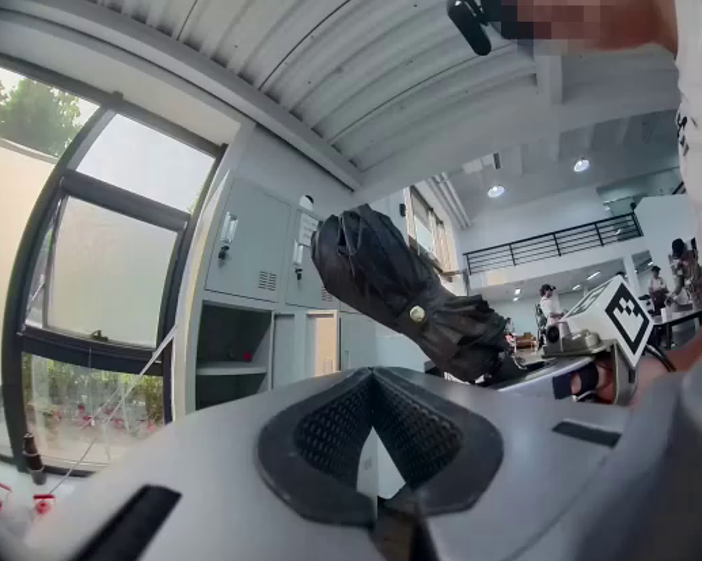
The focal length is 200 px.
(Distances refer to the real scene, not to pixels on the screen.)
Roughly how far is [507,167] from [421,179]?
377.9cm

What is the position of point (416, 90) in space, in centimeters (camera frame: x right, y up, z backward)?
(45.8, 139.0, -110.9)

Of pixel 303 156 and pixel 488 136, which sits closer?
pixel 488 136

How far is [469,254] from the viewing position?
5.30m

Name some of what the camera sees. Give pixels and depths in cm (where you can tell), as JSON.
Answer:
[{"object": "open locker", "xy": [234, 363]}, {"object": "umbrella", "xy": [390, 281], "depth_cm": 16.9}]

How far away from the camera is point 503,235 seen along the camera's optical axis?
183.51 inches

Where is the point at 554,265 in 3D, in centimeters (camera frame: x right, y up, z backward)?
(510.5, 32.2, -378.8)

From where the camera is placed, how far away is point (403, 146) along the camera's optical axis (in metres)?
1.62

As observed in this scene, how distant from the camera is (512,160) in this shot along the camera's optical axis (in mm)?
3296

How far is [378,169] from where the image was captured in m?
1.84

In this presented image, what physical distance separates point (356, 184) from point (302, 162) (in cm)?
58.2

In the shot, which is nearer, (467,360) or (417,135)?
(467,360)

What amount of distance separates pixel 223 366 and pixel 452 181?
5400 millimetres

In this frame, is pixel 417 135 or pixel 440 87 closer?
pixel 440 87

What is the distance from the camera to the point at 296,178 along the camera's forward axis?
1.49 meters

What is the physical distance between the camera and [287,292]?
777mm

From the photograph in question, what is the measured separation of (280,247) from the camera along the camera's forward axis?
781mm

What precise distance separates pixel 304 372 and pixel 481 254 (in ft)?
19.46
